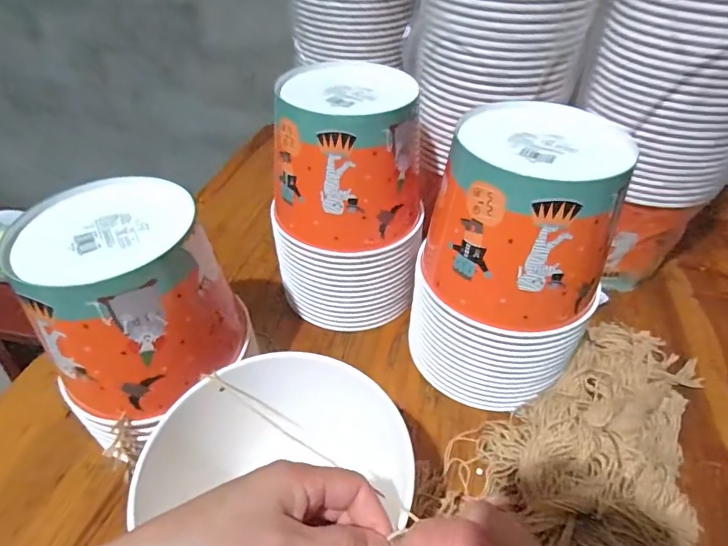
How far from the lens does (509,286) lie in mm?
354

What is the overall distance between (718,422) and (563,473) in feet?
0.688

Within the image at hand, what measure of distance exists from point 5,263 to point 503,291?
0.352 metres

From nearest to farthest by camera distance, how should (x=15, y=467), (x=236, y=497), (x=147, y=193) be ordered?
(x=236, y=497), (x=147, y=193), (x=15, y=467)

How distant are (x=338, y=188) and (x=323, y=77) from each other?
0.126m

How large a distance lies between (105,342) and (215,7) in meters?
0.784

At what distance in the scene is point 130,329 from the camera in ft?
1.034

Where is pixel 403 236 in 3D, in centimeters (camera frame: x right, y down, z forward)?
(4.0, -3.7, 46.8)

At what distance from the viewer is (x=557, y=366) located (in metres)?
0.428

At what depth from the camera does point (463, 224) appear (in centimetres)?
35.4

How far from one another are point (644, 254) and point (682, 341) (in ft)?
0.343

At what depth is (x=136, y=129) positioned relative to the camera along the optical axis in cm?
100.5

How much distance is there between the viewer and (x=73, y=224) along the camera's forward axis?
344mm

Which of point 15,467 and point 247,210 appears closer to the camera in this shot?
point 15,467

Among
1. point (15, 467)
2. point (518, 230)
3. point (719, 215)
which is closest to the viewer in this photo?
point (518, 230)

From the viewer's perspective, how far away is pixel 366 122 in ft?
1.247

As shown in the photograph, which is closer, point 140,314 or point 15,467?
point 140,314

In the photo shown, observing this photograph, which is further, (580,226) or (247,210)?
(247,210)

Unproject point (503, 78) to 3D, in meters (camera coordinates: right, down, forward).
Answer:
(0.134, -0.186, 0.440)

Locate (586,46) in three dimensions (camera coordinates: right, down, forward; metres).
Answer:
(0.219, -0.223, 0.452)

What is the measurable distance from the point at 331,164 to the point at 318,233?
2.87 inches

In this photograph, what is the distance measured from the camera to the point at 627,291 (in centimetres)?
56.5

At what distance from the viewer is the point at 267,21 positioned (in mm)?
878
